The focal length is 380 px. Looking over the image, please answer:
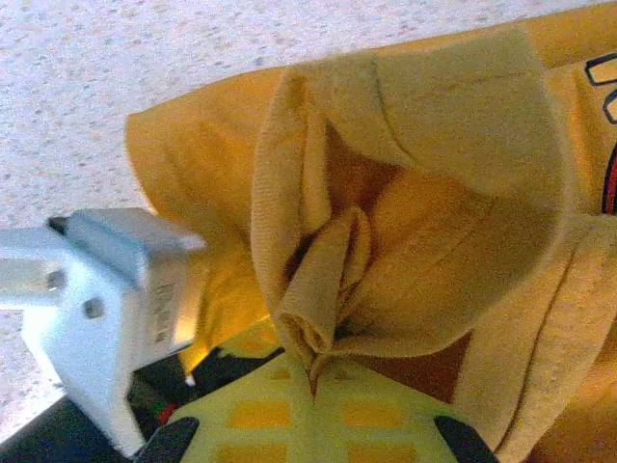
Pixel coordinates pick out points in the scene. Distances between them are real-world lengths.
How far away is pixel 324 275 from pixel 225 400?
0.105 ft

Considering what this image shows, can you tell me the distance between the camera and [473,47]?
0.075 meters

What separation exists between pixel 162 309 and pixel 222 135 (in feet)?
0.369

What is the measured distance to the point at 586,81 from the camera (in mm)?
169

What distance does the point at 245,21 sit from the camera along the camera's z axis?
19.3 centimetres

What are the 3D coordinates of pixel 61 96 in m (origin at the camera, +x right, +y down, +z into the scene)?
(-0.145, -0.081, 0.218)

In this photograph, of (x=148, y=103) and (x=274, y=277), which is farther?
(x=148, y=103)

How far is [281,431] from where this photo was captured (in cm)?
6.0

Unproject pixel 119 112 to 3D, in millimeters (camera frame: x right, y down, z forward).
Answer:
(-110, -71, 216)

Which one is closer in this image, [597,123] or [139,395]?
[139,395]

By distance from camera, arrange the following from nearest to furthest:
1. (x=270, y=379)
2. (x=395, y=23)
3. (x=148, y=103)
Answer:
(x=270, y=379) → (x=395, y=23) → (x=148, y=103)

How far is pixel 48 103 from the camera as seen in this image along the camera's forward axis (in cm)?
22.0

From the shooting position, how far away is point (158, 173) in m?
0.195

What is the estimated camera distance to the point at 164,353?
0.120 metres

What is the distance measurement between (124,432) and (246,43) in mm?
182

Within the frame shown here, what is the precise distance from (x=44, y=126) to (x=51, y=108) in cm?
1.2

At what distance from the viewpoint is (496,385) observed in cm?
12.6

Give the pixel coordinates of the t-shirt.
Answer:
(404, 193)
